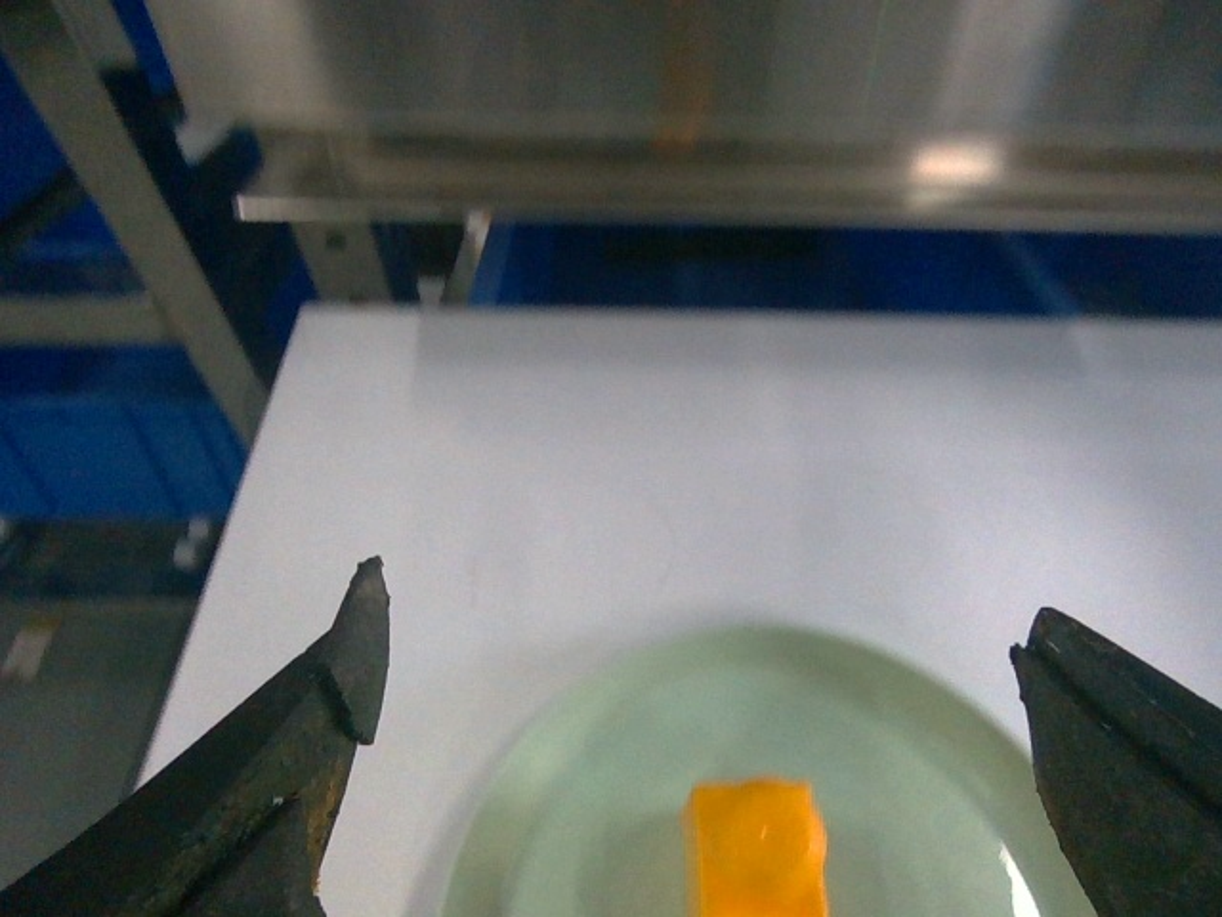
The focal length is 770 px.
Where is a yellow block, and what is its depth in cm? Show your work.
Location: (758, 849)
Edge pixels: (684, 847), (827, 847)
Apparent size = 827 - 684 = 143 px
True size ≈ 3.4 cm
Depth = focal length × true size / apparent size = 770 × 3.4 / 143 = 18.3 cm
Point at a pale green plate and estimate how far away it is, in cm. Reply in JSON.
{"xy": [594, 805], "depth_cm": 22.9}
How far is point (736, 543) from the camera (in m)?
0.287
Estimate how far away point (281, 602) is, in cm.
27.3
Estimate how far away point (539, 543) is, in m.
0.287
